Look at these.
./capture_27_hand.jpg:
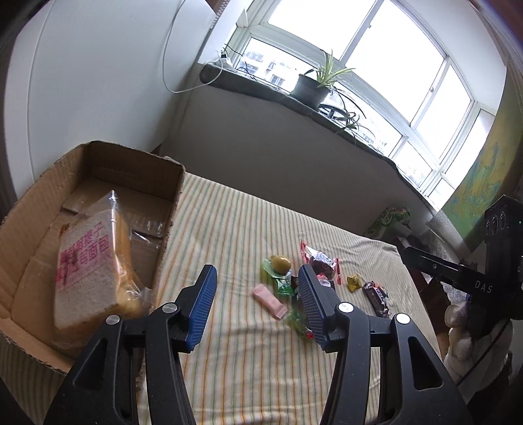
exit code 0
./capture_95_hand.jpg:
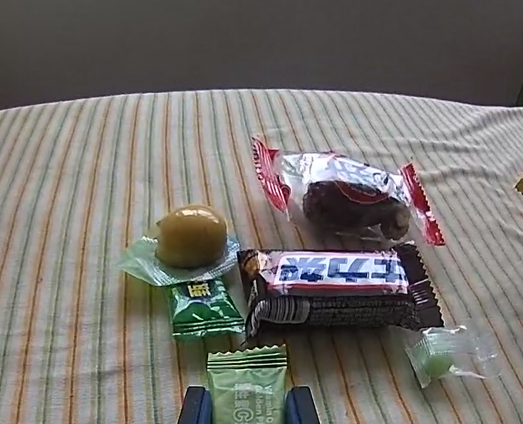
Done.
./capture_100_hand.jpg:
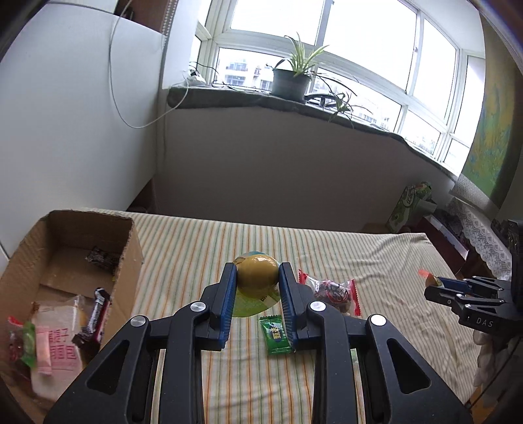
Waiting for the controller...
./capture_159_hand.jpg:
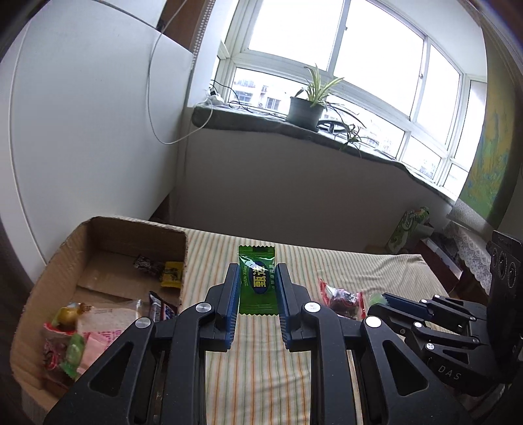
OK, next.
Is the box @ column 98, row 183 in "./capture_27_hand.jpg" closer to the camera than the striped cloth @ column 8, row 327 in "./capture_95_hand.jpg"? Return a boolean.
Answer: False
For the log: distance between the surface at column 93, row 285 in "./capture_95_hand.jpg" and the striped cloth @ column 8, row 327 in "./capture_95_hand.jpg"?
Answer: 3.9 cm.
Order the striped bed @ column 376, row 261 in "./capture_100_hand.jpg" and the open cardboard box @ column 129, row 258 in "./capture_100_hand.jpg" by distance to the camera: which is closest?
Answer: The open cardboard box.
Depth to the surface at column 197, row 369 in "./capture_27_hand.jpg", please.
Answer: 13.5 cm.
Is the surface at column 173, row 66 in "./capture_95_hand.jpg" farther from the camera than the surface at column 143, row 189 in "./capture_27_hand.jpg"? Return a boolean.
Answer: True
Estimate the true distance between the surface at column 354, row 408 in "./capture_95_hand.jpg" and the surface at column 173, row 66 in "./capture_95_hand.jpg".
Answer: 65.5 cm.
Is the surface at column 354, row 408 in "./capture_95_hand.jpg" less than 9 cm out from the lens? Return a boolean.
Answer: False
